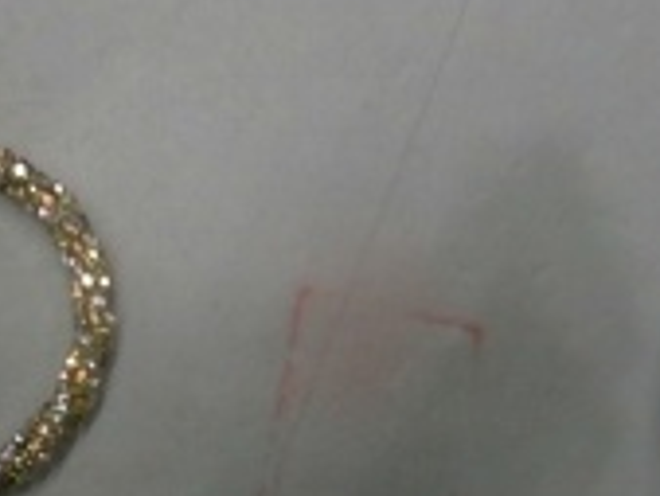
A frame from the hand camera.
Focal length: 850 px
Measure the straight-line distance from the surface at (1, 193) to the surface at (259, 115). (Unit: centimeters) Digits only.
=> 3.5
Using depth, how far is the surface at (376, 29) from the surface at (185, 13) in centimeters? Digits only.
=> 2.6
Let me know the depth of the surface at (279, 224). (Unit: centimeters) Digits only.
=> 10.8
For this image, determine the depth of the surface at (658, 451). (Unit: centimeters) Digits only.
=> 11.0
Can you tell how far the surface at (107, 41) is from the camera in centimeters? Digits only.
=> 11.1
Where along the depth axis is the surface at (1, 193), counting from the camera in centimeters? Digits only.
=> 10.2
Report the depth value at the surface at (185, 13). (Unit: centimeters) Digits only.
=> 11.4
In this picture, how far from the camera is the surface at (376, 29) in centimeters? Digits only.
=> 11.9
